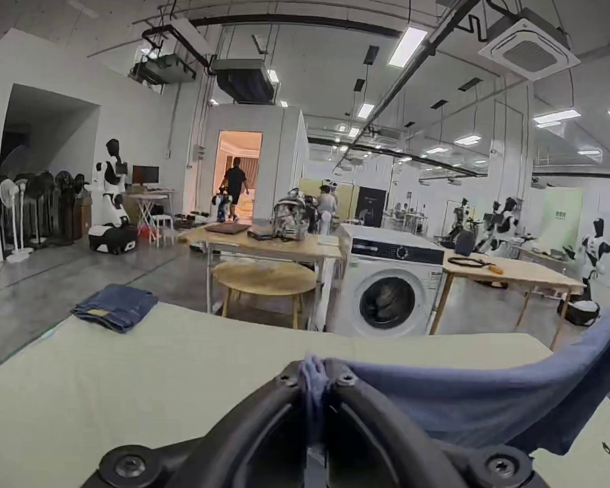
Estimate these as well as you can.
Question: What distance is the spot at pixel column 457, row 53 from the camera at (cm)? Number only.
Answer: 451.1

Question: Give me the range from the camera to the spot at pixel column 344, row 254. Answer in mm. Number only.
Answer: 1484

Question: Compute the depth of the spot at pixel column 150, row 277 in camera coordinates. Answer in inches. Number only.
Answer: 97.5

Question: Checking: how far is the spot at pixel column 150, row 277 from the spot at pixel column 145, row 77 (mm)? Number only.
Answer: 4864

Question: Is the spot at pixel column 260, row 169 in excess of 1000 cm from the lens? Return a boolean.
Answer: False

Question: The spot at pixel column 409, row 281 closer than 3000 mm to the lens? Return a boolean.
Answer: True

